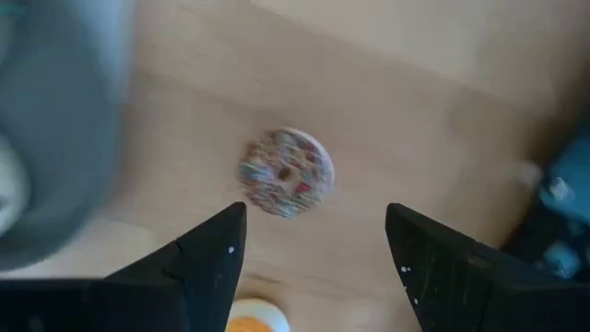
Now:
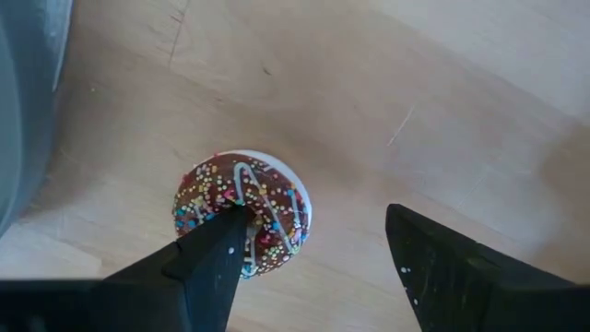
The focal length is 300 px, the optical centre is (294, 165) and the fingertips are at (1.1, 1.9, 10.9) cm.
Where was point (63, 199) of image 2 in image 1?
[124, 191]
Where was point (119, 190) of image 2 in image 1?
[165, 177]
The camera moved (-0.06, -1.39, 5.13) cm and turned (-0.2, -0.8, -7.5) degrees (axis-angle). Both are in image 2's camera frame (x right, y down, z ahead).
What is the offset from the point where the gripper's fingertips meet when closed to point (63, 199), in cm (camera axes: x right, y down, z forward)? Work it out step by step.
Match in image 1: (124, 191)
Lens distortion: small
Without the rotation = (124, 191) rotated by (0.2, 0.8, 7.5) degrees = (128, 168)
Parallax in x = 128 - 63 = 65 px
Pixels from centre = 128 - 294 = -166 px
Depth = (focal length * move right - pixels from centre * move ahead) / parallax = (300 * (-0.06) - (-166) * 5.13) / 65 = (-18 - (-851.58)) / 65 = 833.58 / 65 = 12.8 cm
Right of the camera ≈ -10.0 cm
Down from the camera ≈ 1.5 cm
Offset = (right, down, depth) - fingertips = (-10.0, 1.5, 12.8) - (1.1, 1.9, 10.9) = (-11.1, -0.4, 1.9) cm
Between the fingers? no
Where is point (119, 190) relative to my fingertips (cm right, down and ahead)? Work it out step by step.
Match in image 1: (165, 177)
Lens distortion: small
Without the rotation = (165, 177) rotated by (0.2, 0.8, 7.5) degrees = (170, 159)
Parallax in x = 170 - 119 = 51 px
Pixels from centre = 170 - 294 = -124 px
Depth = (focal length * move right - pixels from centre * move ahead) / parallax = (300 * (-0.06) - (-124) * 5.13) / 51 = (-18 - (-636.12)) / 51 = 618.12 / 51 = 12.1 cm
Right of the camera = (x - centre x) * depth / focal length = (119 - 294) * 12.1 / 300 = -7.1 cm
Down from the camera = (y - centre y) * depth / focal length = (190 - 165) * 12.1 / 300 = 1.0 cm
Offset = (right, down, depth) - fingertips = (-7.1, 1.0, 12.1) - (1.1, 1.9, 10.9) = (-8.2, -0.9, 1.2) cm
Between the fingers? no
